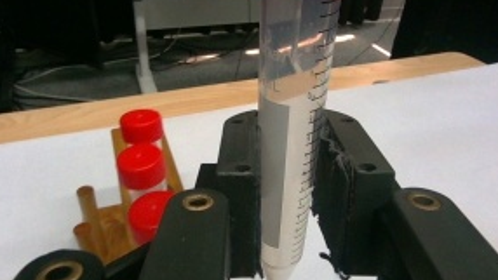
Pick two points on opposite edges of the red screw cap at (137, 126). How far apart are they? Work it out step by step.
Physical size ≈ 1.9 cm
Edges: (121, 126), (161, 126)
Apparent size = 161 − 121 = 40 px
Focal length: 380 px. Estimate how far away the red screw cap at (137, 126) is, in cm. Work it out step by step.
Distance from the camera = focal length × physical size / apparent size = 380 × 1.9 / 40 = 18.1 cm
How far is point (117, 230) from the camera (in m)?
0.275
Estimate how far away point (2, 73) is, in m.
1.542
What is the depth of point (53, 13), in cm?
158.4
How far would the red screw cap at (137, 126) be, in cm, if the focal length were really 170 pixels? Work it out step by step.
Distance from the camera = focal length × physical size / apparent size = 170 × 1.9 / 40 = 8.1 cm
